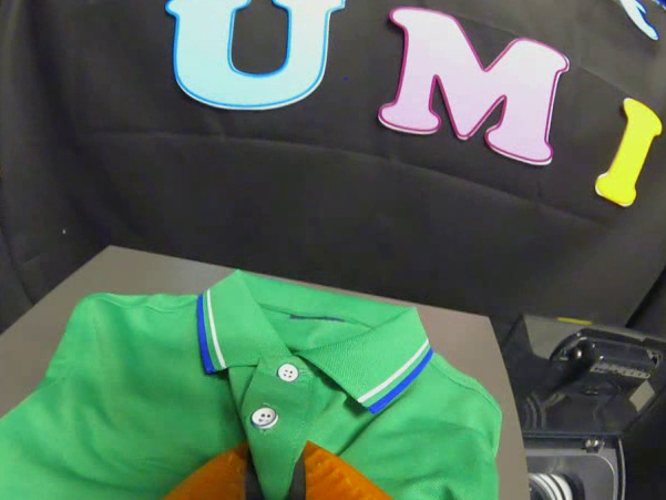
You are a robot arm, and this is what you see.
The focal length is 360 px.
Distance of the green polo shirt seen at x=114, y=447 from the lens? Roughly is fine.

~0.11 meters

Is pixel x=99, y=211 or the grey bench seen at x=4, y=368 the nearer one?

The grey bench seen at x=4, y=368

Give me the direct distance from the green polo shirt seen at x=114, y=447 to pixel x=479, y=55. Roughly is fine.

~0.80 meters

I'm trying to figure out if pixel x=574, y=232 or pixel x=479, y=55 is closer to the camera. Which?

Pixel x=479, y=55

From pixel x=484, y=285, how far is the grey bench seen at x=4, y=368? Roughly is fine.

~0.87 meters

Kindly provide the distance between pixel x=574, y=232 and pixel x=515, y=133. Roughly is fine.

~0.31 meters

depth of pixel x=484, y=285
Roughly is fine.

~0.80 meters

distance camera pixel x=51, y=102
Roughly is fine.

~0.57 meters

